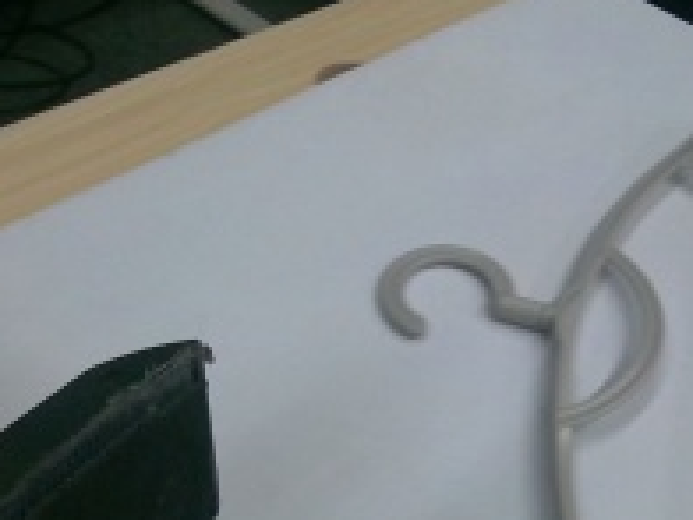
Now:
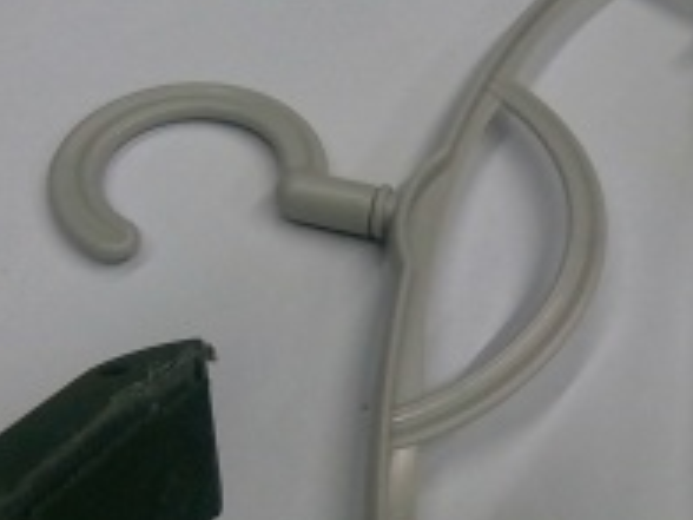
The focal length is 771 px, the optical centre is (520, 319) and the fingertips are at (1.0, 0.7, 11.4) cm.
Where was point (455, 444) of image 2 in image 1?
[589, 430]
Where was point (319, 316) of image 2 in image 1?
[516, 367]
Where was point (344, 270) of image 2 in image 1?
[526, 346]
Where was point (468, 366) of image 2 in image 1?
[594, 393]
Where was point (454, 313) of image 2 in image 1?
[584, 369]
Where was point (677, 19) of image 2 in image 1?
out of view
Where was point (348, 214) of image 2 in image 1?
[528, 316]
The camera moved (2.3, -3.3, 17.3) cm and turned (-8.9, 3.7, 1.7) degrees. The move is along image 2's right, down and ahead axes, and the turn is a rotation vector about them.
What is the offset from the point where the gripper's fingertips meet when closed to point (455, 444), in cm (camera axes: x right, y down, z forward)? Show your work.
In image 1: (589, 430)
Lens distortion: small
Corrected for the turn = (589, 430) rotated by (8.9, -3.7, -1.7) degrees = (540, 308)
Shift in y = 308 - 444 = -136 px
Pixels from centre = 308 - 319 = -11 px
Depth = (focal length · move down - pixels from centre · move ahead) / shift = (771 · (-3.3) - (-11) · 17.3) / (-136) = (-2544.3 - (-190.3)) / (-136) = -2354 / (-136) = 17.3 cm
Right of the camera = (x - centre x) · depth / focal length = (455 - 520) · 17.3 / 771 = -1.5 cm
Down from the camera = (y - centre y) · depth / focal length = (444 - 319) · 17.3 / 771 = 2.8 cm
From the fingertips = (right, down, depth) - fingertips = (-1.5, 2.8, 17.3) - (1.0, 0.7, 11.4) = (-2.5, 2.1, 5.9) cm
Would the fingertips close on that exact spot? no
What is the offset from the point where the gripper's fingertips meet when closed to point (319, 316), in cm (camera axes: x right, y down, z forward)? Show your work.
In image 1: (516, 367)
Lens distortion: small
Corrected for the turn = (516, 367) rotated by (8.9, -3.7, -1.7) degrees = (466, 248)
Shift in x = 466 - 319 = 147 px
Pixels from centre = 466 - 520 = -54 px
Depth = (focal length · move right - pixels from centre · move ahead) / shift = (771 · 2.3 - (-54) · 17.3) / 147 = (1773.3 - (-934.2)) / 147 = 2707.5 / 147 = 18.4 cm
Right of the camera = (x - centre x) · depth / focal length = (319 - 520) · 18.4 / 771 = -4.8 cm
Down from the camera = (y - centre y) · depth / focal length = (316 - 319) · 18.4 / 771 = -0.1 cm
From the fingertips = (right, down, depth) - fingertips = (-4.8, -0.1, 18.4) - (1.0, 0.7, 11.4) = (-5.8, -0.8, 7.0) cm
Would the fingertips close on that exact spot? no
